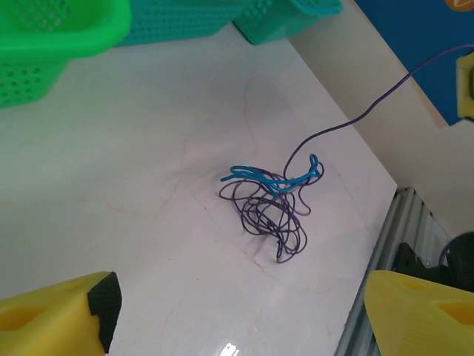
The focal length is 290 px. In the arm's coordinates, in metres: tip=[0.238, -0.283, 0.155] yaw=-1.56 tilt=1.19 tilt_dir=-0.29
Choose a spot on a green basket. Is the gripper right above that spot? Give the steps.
Green basket: pixel (30, 40)
Going straight down, the gripper lands at: (113, 339)
Offset right in the image ~ -0.097 m
Offset up in the image ~ 0.108 m
Image right, in the arm's axes = (cos(yaw), sin(yaw)) = (cos(-1.56), sin(-1.56)) = (0.011, -1.000)
Image up, in the arm's axes = (-sin(yaw), cos(yaw)) = (1.000, 0.011)
Move = offset right * image right + offset up * image up = -0.097 * (0.011, -1.000) + 0.108 * (1.000, 0.011) = (0.107, 0.098) m
Target = tip + move = (0.238, -0.283) + (0.107, 0.098) = (0.345, -0.185) m
Length of the move = sqrt(0.107**2 + 0.098**2) = 0.145 m
Lined up (within 0.02 m)? 0.145 >= 0.02, so no
